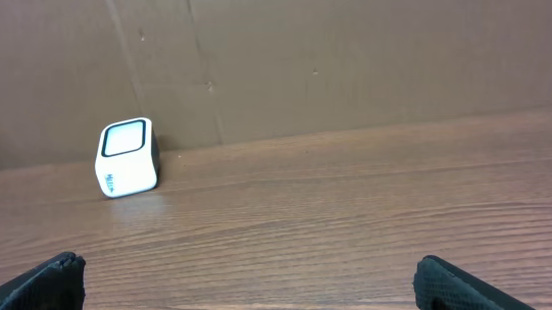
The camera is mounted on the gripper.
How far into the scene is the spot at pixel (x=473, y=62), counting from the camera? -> 21.7 inches
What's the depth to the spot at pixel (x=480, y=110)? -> 23.1 inches
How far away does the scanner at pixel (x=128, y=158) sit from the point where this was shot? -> 19.9 inches
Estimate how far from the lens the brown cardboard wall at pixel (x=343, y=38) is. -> 21.6 inches
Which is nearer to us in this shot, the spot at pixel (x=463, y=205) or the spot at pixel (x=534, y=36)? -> the spot at pixel (x=463, y=205)
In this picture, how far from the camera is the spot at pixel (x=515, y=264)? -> 12.1 inches
